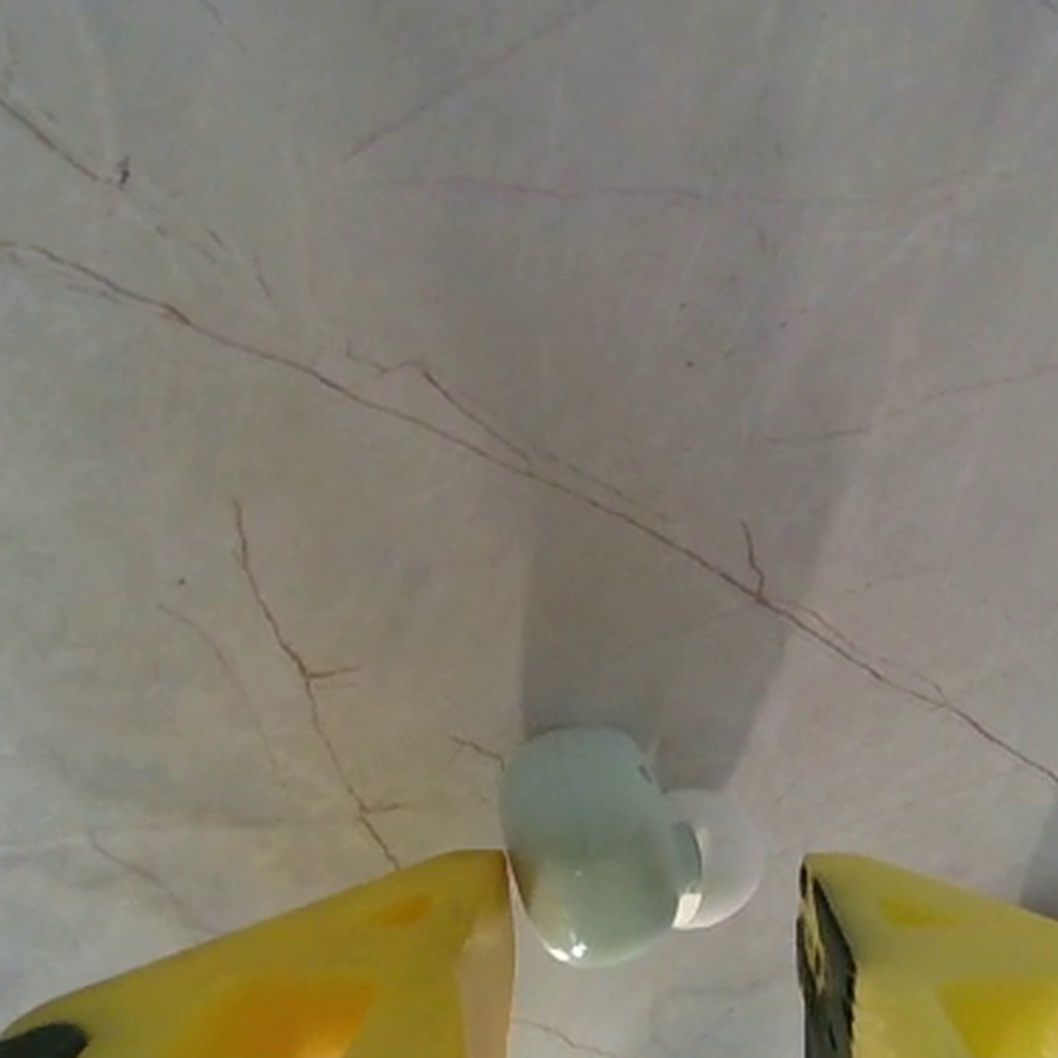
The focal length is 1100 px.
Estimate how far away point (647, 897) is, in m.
0.092
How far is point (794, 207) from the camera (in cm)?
8.6
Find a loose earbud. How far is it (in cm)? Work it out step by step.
Pixel: (594, 847)
Opposite edges: (586, 727), (665, 930)
Span in the image = sqrt((665 - 586)^2 + (930 - 727)^2) = 218 px
Actual span: about 1.8 cm
Depth = focal length * actual span / span in the image = 1100 * 1.8 / 218 = 9.1 cm
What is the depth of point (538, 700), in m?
0.096
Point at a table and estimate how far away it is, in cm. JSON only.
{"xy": [875, 243], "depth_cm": 8.9}
